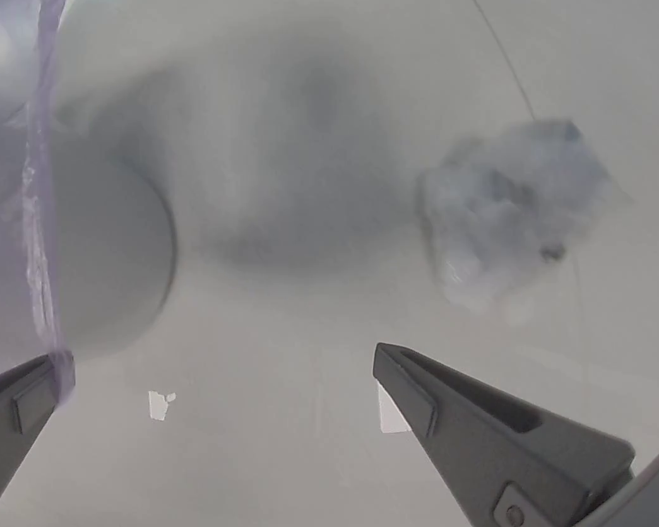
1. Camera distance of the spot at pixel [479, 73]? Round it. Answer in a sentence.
I'd say 9 inches.
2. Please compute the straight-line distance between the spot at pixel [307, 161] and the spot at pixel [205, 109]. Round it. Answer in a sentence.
It's about 4 inches.
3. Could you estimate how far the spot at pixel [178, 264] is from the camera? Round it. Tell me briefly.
Estimated at 9 inches.
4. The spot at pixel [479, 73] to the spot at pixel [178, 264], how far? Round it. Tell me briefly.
11 inches or so.
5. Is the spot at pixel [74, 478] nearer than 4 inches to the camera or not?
no
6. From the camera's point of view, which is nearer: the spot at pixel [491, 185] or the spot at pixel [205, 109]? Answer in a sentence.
It's the spot at pixel [491, 185].
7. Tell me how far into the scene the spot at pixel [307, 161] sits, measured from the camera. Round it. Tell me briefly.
About 9 inches from the camera.
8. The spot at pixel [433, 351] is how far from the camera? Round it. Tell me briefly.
Roughly 8 inches from the viewpoint.
